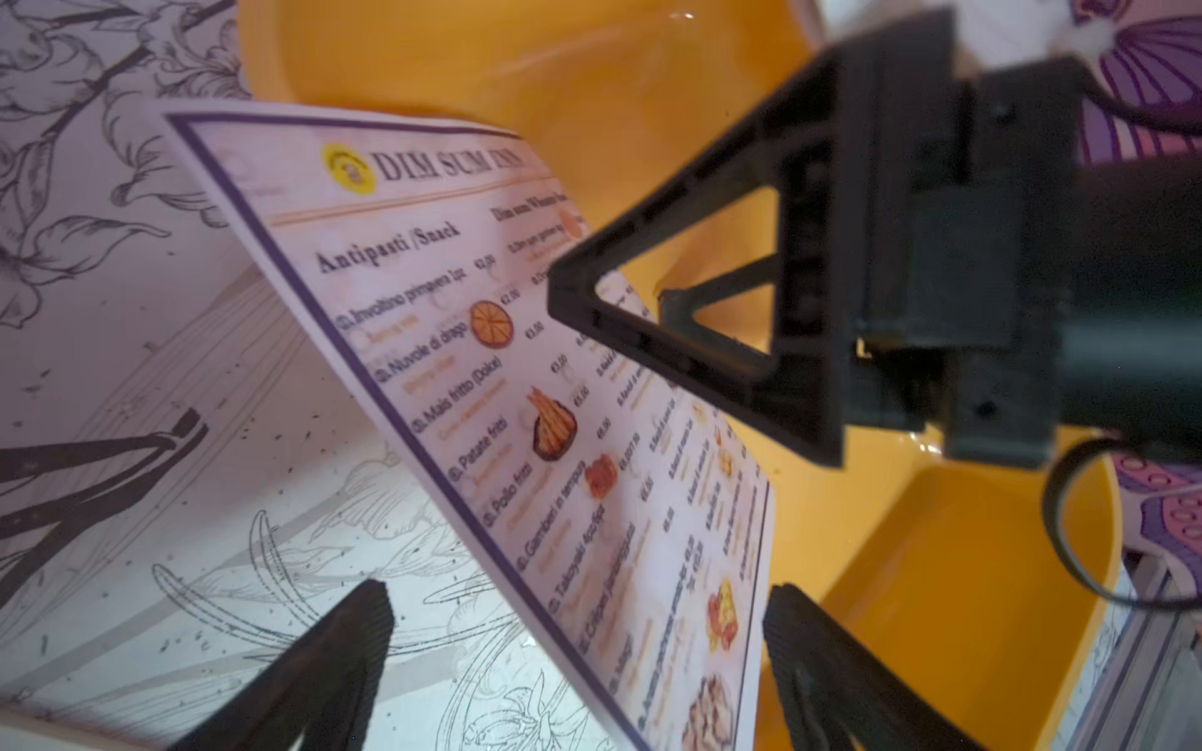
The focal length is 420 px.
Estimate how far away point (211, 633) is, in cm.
13.9
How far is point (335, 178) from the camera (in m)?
0.096
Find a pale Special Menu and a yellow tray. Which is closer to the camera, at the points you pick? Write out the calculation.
Pale Special Menu: at (595, 480), depth ~ 11.5 cm
Yellow tray: at (911, 541), depth ~ 24.2 cm
Comparison: 11.5 < 24.2
Closer: pale Special Menu
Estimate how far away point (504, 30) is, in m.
0.172
